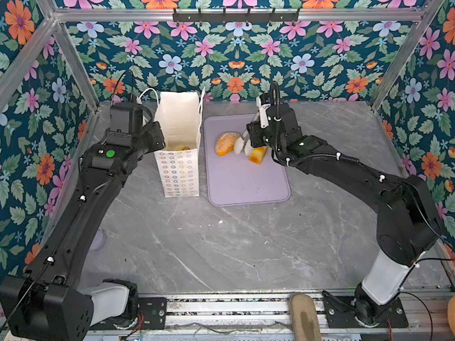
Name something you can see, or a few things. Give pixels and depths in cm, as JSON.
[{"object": "wooden brush handle", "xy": [308, 337], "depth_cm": 69.1}, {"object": "aluminium base rail", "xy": [229, 325], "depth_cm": 74.6}, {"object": "purple flat lid", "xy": [99, 240], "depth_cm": 86.2}, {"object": "black hook rail", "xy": [199, 17], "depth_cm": 93.1}]
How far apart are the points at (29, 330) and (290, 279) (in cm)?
62.5
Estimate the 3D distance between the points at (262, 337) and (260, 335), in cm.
0.6
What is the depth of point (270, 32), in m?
1.02
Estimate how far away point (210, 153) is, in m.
1.08
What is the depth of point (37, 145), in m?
0.92
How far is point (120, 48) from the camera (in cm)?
105.7
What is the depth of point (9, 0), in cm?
79.0
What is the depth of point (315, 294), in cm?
78.9
